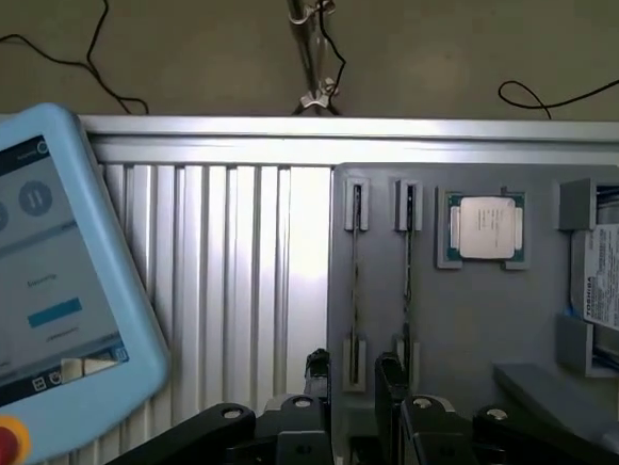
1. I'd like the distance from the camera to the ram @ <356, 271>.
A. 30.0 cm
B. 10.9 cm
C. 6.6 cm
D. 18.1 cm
A
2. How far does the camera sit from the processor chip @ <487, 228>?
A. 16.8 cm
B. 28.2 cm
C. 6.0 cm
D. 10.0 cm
B
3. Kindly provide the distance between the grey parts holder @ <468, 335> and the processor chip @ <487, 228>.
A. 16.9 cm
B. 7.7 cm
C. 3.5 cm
B
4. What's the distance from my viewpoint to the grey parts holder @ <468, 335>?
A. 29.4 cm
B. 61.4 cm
A
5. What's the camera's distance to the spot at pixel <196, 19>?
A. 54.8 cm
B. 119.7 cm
B
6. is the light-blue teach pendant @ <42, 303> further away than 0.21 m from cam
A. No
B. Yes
B
